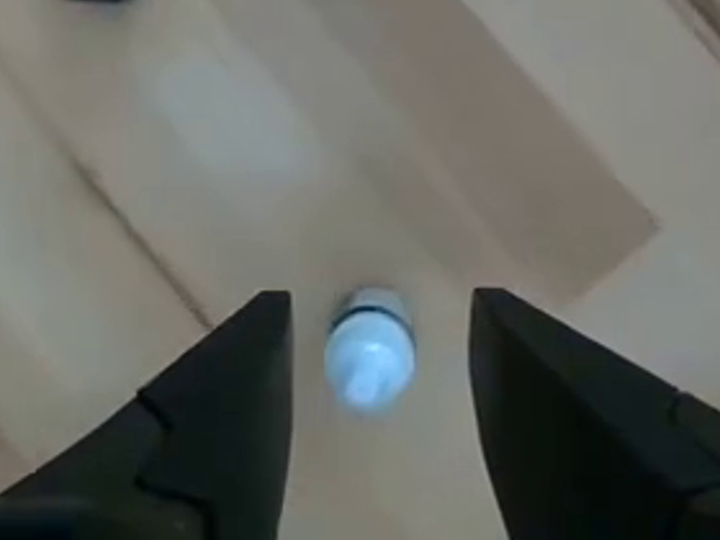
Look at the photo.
> what depth is point (14, 255) at
(Unit: cm) Roughly is fine.
21 centimeters from the camera.
> what depth is point (518, 407) at
(Unit: cm) Roughly is fine.
9 centimeters from the camera.
> what depth is point (381, 117) at
(Unit: cm) Roughly is fine.
19 centimeters from the camera.
